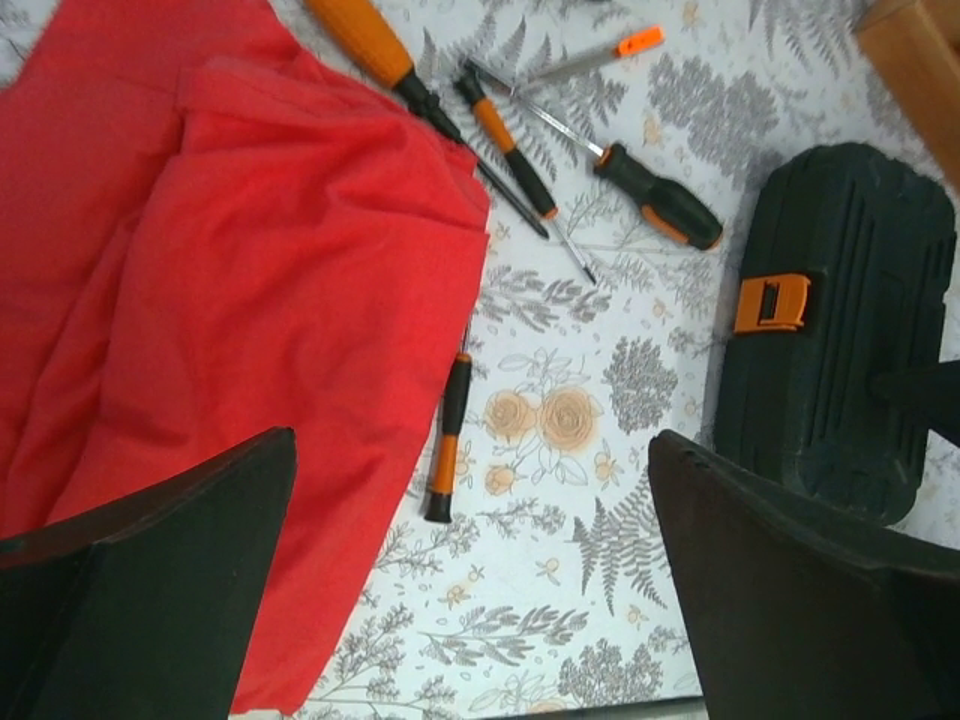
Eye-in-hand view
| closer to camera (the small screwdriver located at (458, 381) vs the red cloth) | The red cloth. |
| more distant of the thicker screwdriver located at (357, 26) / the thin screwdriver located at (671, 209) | The thin screwdriver. |
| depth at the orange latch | 14.6 inches. |
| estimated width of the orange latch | 1.7 inches. |
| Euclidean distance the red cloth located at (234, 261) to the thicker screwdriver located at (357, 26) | 5.5 inches. |
